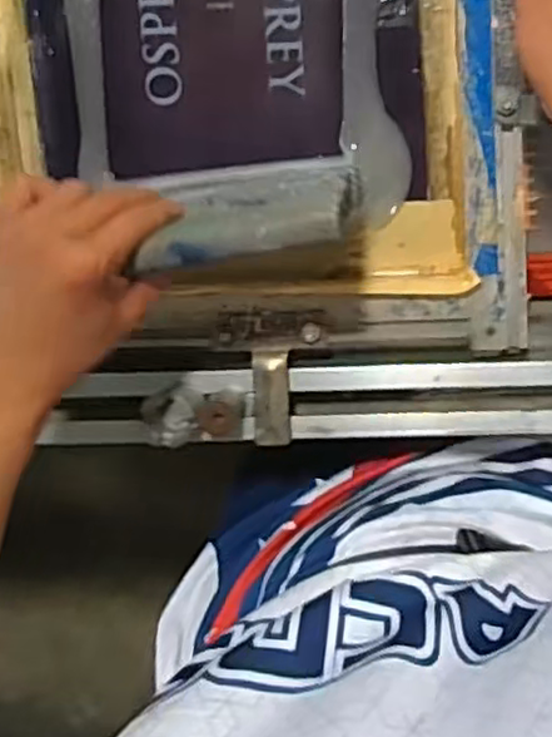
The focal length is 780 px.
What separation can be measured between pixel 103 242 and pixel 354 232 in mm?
191

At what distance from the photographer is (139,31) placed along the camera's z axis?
50.2 centimetres

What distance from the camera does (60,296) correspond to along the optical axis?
1.302 ft

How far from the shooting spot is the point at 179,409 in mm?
543

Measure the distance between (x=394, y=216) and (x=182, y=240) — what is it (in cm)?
17.1

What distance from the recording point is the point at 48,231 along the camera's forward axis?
40.1cm

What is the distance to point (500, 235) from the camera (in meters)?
0.492

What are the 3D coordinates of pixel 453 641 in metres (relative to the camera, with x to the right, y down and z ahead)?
(0.080, 0.113, 0.370)

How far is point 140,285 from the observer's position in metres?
0.437

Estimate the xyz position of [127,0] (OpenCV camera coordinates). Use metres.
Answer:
(-0.099, -0.245, 0.494)

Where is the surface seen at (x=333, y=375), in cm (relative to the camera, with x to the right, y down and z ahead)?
(4.2, -0.1, 55.4)

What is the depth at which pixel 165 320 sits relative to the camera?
540mm

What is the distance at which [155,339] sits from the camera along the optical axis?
21.50 inches

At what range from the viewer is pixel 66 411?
60.0cm
